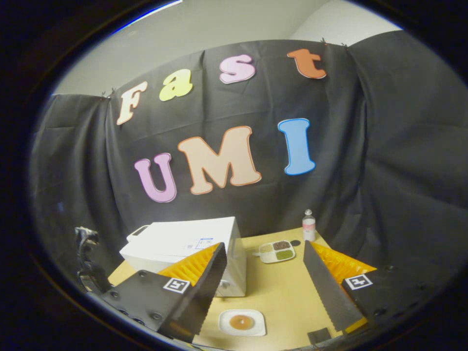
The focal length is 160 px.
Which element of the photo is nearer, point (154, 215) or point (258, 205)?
point (258, 205)

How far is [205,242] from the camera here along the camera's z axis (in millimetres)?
435

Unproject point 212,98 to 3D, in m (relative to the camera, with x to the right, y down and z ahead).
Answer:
(-0.130, -0.450, 0.716)

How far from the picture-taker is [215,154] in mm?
747

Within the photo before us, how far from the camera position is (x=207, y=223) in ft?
1.874

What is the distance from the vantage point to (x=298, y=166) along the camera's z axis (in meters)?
0.712

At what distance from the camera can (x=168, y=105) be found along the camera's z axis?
74.2cm

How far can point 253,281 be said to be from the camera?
0.472 meters

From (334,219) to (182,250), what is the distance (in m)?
0.817

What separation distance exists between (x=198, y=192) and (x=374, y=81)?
1229mm

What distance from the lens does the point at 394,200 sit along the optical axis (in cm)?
43.5

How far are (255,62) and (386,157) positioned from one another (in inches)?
35.63

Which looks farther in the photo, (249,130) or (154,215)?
(154,215)

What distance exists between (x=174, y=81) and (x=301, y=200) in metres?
1.051

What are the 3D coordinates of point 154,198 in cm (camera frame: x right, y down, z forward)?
(-48.7, 14.7, 84.8)

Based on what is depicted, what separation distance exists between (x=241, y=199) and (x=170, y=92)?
2.611ft

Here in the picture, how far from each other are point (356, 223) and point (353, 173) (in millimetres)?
367

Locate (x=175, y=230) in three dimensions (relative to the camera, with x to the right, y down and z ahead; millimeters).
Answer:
(-239, 235, 551)

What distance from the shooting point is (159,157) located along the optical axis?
2.575ft

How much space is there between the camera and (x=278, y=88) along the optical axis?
2.156ft
